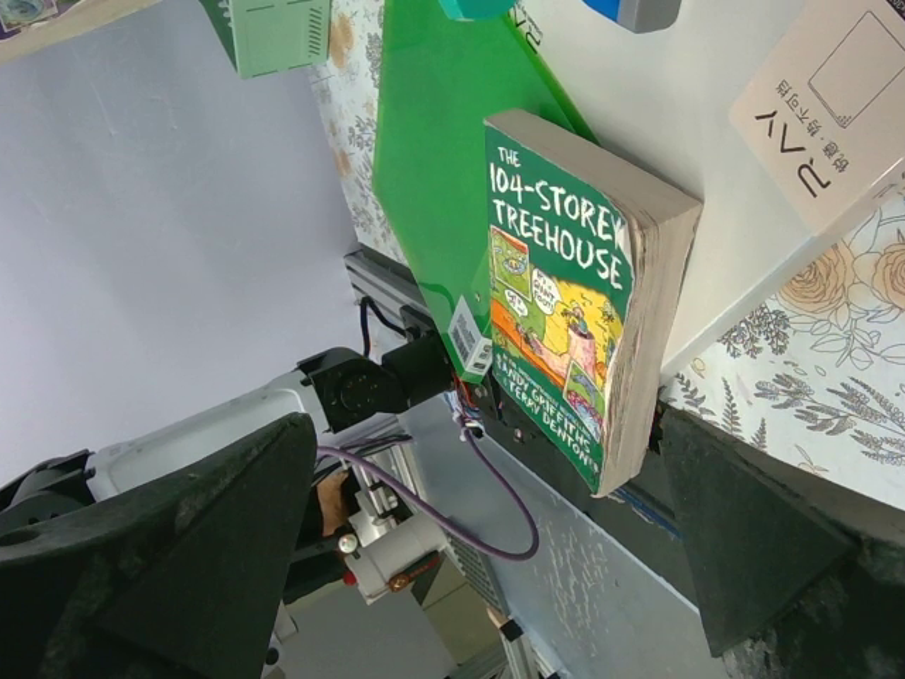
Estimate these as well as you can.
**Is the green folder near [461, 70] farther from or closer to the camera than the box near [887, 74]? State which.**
farther

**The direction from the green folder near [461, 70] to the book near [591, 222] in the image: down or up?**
down

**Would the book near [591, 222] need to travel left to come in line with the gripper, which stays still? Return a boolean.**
True

